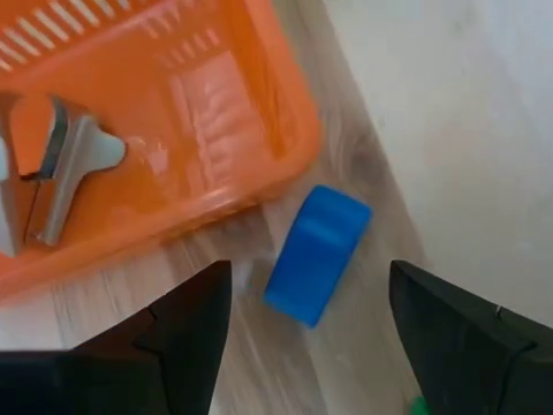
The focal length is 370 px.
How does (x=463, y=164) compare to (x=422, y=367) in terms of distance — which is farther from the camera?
(x=463, y=164)

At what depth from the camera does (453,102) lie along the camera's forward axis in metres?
0.12

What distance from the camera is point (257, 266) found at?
0.405ft

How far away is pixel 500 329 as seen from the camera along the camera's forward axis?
0.07 meters

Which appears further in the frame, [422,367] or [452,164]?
[452,164]

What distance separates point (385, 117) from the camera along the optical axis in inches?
4.82

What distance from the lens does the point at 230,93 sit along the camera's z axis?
0.13 m

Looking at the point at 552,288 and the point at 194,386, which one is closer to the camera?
the point at 194,386

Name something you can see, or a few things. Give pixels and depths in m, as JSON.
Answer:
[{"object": "stapler", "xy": [78, 167], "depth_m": 0.133}]

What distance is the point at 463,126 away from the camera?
0.382ft

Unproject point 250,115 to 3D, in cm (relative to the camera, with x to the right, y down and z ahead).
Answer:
(-0.9, -3.2, 13.0)

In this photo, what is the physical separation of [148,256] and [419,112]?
0.343 feet

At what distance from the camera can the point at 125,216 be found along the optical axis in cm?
13.4

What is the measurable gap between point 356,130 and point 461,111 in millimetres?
33

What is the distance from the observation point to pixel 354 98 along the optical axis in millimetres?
126

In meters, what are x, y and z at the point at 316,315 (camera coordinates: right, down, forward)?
(0.011, 0.030, 0.104)

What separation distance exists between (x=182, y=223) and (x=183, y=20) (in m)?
0.10

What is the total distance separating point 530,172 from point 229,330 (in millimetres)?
105
